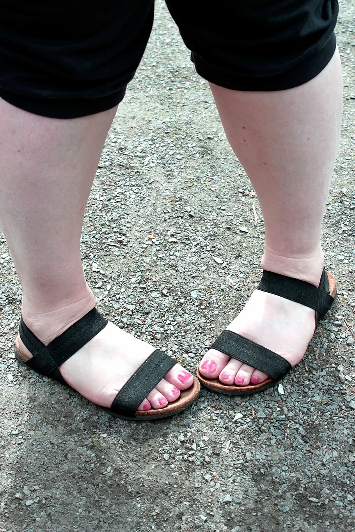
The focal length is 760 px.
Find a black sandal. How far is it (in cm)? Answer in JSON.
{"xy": [133, 384], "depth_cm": 89.9}
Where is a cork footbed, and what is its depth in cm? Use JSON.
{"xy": [147, 414], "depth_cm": 89.4}
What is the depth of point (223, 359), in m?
0.931
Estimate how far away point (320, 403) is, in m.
0.911
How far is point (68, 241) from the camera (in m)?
0.832
